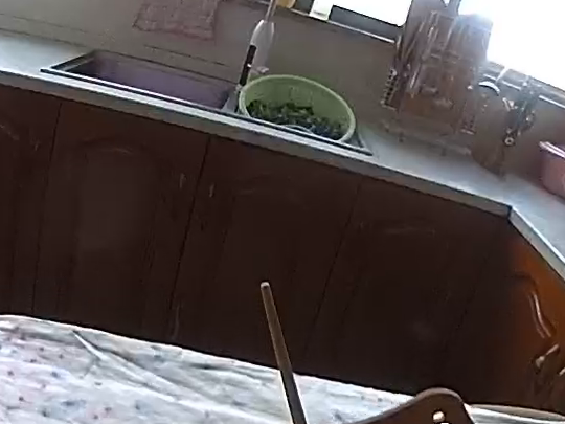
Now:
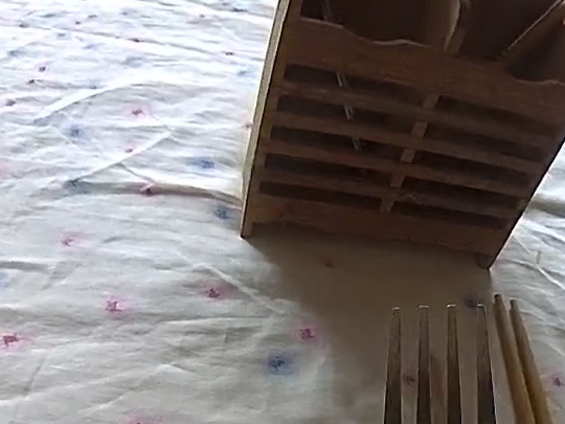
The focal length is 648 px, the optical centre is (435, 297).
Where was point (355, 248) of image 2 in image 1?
out of view
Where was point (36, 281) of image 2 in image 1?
out of view
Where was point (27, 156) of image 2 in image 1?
out of view
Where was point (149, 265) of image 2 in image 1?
out of view
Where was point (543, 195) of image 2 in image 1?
out of view
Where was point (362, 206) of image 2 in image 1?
out of view
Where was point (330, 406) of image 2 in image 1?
out of view
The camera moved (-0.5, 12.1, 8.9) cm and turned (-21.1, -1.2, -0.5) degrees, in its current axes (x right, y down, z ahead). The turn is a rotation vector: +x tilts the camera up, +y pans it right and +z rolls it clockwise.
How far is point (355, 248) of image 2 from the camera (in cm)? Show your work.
In image 1: out of view, so can't triangulate
Depth ≈ 32.8 cm
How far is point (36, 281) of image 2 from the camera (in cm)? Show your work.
In image 1: out of view, so can't triangulate
Depth ≈ 24.2 cm
